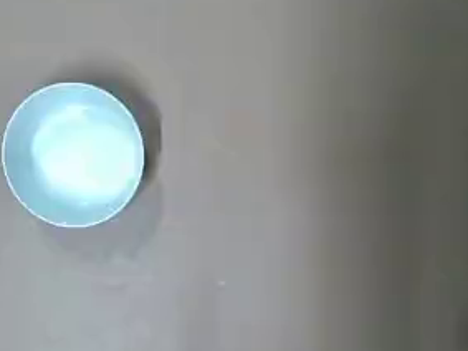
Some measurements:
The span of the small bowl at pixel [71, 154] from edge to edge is 0.12 metres.
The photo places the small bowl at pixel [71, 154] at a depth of 0.57 metres.
